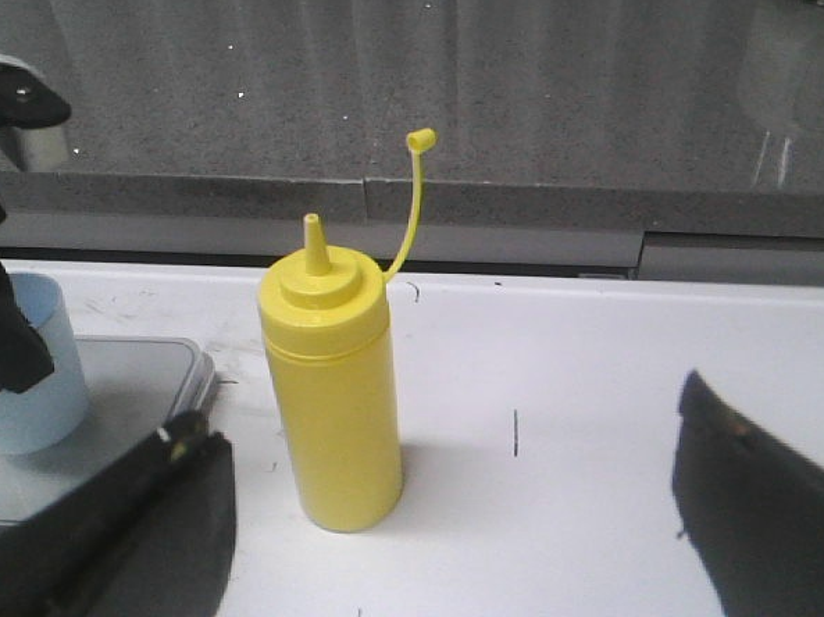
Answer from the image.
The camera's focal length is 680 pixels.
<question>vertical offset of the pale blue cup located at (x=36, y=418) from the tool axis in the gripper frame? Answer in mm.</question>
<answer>128 millimetres down</answer>
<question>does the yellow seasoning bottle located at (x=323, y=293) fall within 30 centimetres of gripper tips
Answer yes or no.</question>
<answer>Yes</answer>
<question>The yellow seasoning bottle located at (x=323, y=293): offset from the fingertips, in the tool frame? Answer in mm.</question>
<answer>54 millimetres to the left / 46 millimetres down / 181 millimetres forward</answer>
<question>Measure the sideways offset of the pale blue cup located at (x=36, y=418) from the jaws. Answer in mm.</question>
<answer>211 millimetres to the left</answer>
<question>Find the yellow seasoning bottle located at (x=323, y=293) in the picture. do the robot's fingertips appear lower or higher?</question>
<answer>Lower</answer>
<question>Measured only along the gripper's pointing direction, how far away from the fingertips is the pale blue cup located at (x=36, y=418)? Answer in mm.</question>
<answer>208 millimetres</answer>
